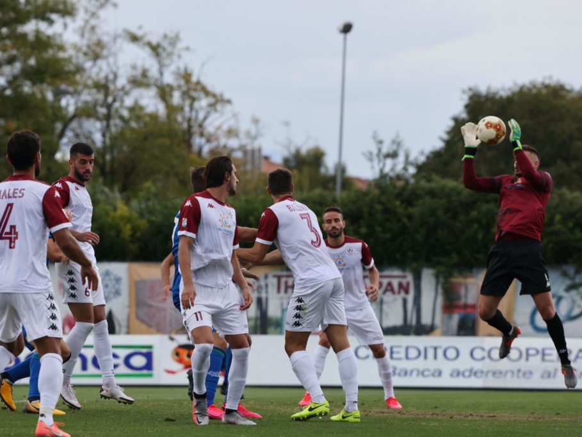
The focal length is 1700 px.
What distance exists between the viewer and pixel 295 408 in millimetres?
21062

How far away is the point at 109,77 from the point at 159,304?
34.6 metres

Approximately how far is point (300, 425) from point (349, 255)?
716 centimetres

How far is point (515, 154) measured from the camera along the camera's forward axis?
57.1 ft

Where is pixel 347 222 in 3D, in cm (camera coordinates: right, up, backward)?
(161, -12, -4787)

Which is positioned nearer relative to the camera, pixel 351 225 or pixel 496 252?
pixel 496 252

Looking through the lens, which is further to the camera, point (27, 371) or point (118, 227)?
point (118, 227)

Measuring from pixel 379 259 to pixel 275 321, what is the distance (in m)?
3.51

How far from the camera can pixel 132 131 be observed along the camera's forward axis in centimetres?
7663

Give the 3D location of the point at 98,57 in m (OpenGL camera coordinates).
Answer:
(-9.08, 7.56, -80.01)

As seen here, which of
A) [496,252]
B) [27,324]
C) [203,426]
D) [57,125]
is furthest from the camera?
[57,125]

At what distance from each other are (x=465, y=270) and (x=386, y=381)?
24953 mm

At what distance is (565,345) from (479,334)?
27891 mm

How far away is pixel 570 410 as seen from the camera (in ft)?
71.4

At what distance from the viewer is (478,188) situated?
58.7ft

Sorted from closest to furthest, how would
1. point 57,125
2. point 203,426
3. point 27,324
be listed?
1. point 27,324
2. point 203,426
3. point 57,125

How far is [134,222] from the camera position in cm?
4860

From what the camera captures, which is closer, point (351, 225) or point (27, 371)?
point (27, 371)

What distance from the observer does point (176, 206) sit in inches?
1948

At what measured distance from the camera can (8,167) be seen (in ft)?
218

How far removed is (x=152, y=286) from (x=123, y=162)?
106 ft

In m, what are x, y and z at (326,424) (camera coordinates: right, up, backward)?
(0.33, -1.92, -15.84)

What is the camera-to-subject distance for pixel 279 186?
16844 millimetres
